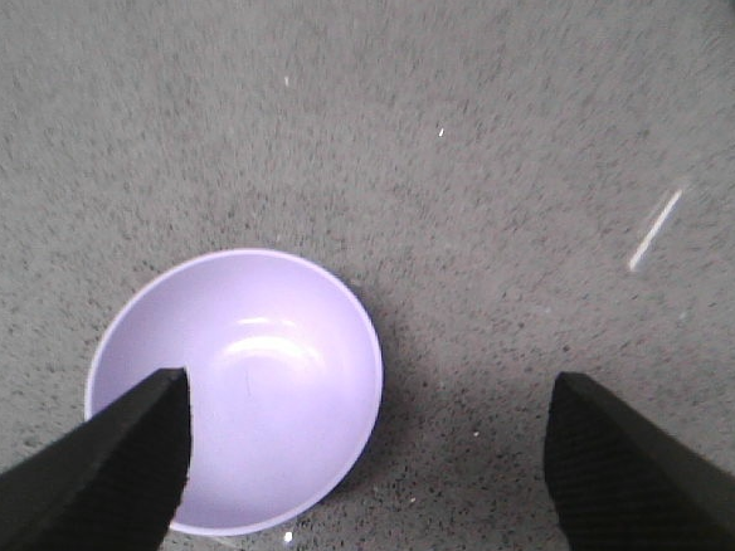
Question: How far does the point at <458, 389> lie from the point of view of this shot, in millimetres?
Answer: Approximately 339 millimetres

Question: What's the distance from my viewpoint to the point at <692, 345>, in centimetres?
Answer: Approximately 35.0 centimetres

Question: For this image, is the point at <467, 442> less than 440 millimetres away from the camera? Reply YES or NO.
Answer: YES

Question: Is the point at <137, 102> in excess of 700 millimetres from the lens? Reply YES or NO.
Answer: NO

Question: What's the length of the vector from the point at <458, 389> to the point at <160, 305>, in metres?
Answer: Approximately 0.164 metres

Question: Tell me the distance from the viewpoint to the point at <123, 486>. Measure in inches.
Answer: Approximately 3.5 inches

